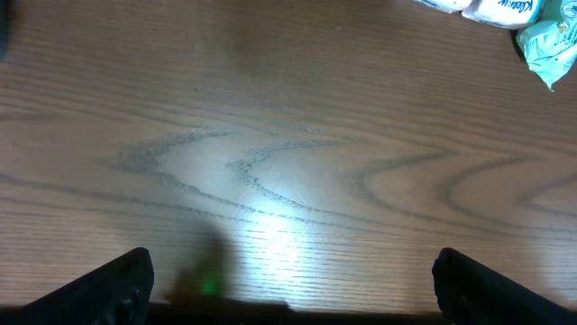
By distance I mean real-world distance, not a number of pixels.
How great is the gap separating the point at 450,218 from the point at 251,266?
0.216 metres

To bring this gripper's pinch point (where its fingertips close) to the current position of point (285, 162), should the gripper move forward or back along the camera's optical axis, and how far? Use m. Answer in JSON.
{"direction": "forward", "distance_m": 0.178}

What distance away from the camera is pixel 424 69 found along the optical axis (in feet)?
0.865

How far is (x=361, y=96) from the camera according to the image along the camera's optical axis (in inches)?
10.39

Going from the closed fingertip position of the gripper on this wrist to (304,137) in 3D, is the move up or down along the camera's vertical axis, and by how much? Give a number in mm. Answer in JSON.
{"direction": "up", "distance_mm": 57}

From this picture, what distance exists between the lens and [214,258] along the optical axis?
0.959 ft

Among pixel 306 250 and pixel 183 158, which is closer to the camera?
pixel 183 158

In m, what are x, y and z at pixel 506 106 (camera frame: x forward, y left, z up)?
(0.283, -0.211, 0.056)

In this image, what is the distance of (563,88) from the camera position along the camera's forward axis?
284mm

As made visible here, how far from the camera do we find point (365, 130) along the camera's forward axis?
0.274 m

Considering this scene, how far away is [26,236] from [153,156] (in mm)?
142

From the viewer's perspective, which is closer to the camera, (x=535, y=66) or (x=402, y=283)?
(x=535, y=66)

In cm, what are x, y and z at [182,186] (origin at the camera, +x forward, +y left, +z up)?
(26.9, 9.9, -2.1)

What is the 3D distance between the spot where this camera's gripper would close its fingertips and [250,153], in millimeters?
180

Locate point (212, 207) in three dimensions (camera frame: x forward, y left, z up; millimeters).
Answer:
(277, 74, -42)

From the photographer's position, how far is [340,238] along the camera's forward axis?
30.3cm

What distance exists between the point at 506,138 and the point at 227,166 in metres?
0.278

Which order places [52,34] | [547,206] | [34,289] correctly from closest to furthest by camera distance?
[52,34] → [34,289] → [547,206]

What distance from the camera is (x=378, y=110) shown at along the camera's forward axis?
0.885 feet

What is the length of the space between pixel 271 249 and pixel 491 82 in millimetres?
267

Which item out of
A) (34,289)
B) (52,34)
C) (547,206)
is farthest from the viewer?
(547,206)

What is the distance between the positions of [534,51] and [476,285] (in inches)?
11.07

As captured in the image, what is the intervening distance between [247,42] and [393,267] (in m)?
0.272

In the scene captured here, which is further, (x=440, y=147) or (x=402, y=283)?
(x=402, y=283)

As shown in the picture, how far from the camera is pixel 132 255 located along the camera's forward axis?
0.089 metres

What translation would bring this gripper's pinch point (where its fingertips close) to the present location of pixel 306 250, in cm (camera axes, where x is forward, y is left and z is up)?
(20.6, -1.8, -5.6)

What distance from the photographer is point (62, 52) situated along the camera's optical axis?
0.748ft
